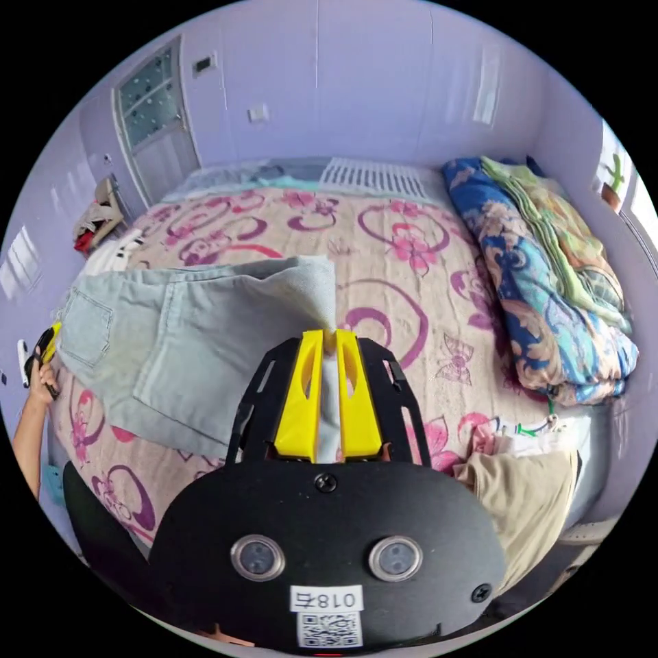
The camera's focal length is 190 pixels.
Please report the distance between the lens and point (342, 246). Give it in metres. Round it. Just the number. 0.41
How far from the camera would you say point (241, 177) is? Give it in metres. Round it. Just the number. 0.69
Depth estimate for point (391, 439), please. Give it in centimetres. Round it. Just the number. 6
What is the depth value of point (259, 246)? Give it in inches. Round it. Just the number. 16
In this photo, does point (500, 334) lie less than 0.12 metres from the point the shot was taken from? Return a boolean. False
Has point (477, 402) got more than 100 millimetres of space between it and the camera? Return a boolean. True
